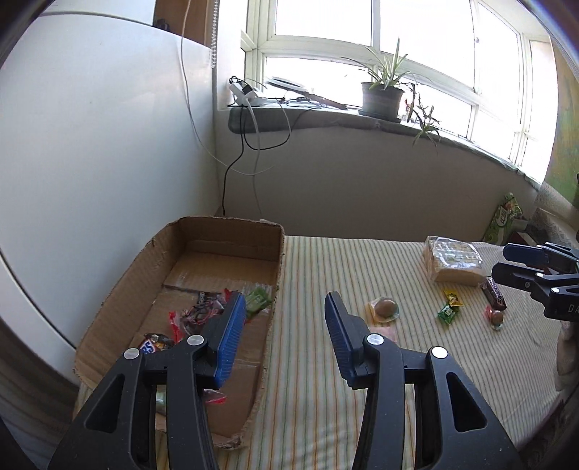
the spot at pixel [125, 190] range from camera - 10.0 inches
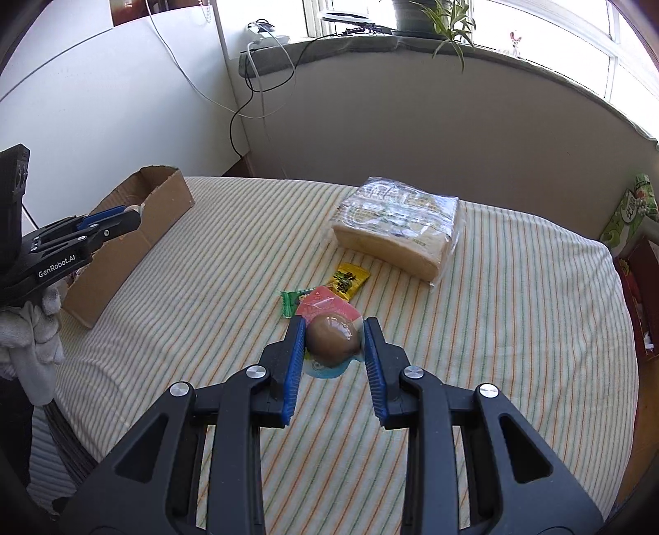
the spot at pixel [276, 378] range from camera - 2.9 inches
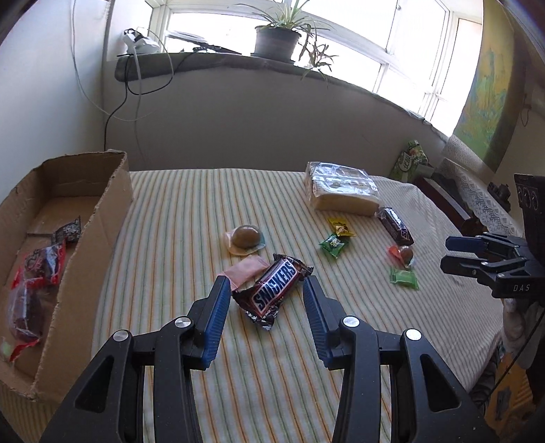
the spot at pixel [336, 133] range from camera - 27.7 inches
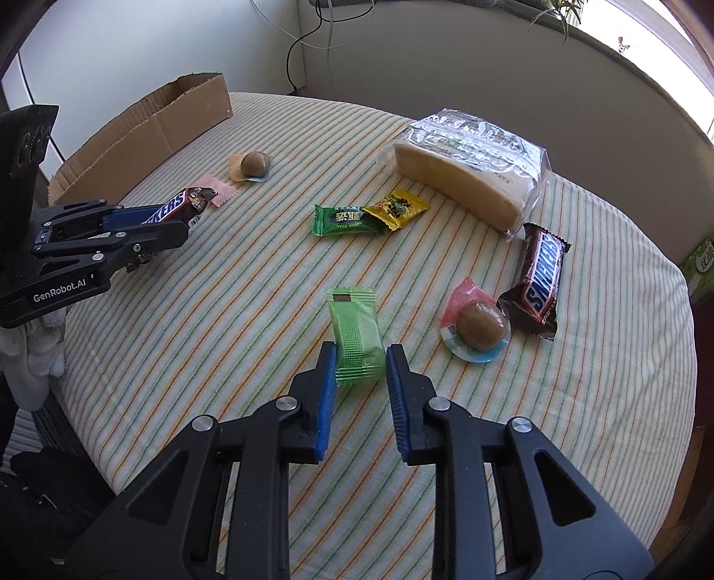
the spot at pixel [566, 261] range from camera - 6.3 inches
